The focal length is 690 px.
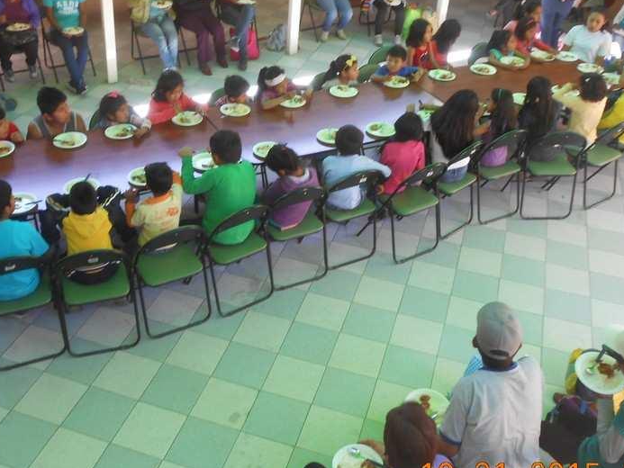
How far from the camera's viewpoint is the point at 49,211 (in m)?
4.61

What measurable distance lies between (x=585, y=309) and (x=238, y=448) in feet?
9.65

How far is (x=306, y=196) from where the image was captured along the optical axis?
15.9ft

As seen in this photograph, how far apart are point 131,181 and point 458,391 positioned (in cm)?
272

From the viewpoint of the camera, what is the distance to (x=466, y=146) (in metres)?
5.75

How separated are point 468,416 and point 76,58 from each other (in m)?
6.39

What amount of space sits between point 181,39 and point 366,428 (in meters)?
6.24

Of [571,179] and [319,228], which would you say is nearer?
[319,228]

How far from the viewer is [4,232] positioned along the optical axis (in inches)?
164

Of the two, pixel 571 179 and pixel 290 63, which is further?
pixel 290 63

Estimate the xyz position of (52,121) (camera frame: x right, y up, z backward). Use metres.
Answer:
(-2.03, 0.88, -5.35)

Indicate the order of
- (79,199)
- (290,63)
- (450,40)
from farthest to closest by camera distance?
1. (290,63)
2. (450,40)
3. (79,199)

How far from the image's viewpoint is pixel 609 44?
7.54 meters

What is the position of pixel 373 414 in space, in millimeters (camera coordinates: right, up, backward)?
(388, -1149, -4499)

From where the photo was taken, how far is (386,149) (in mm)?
5465

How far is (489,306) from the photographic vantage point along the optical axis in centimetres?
329

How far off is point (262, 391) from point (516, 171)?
118 inches

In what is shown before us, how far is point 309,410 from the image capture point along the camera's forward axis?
14.7 feet

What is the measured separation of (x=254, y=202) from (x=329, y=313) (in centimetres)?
101

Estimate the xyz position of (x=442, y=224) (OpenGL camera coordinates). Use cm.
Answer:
(117, 9, -628)

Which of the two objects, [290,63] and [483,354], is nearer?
[483,354]

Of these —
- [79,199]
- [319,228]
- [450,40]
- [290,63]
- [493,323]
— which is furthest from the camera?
[290,63]

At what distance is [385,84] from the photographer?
21.4 ft
